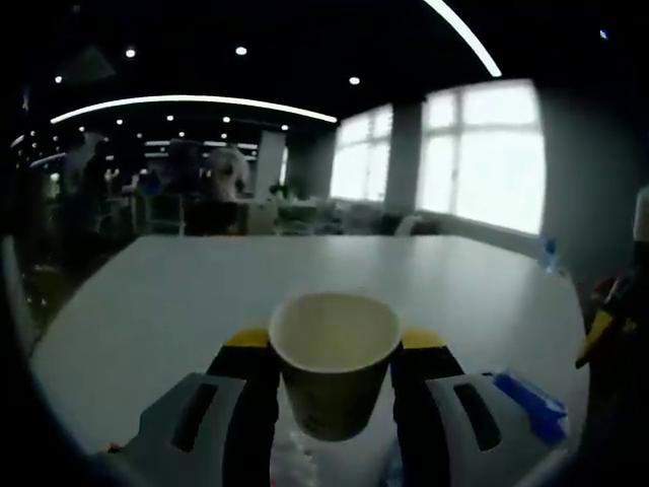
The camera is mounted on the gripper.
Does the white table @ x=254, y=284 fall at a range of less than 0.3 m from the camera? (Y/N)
N
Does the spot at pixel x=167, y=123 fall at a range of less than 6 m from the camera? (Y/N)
Y
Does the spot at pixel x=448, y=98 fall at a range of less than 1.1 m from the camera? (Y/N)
N
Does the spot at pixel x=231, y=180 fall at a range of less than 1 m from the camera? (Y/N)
N
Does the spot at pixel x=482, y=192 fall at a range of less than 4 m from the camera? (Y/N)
Y
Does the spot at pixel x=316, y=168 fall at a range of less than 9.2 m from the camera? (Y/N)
Y
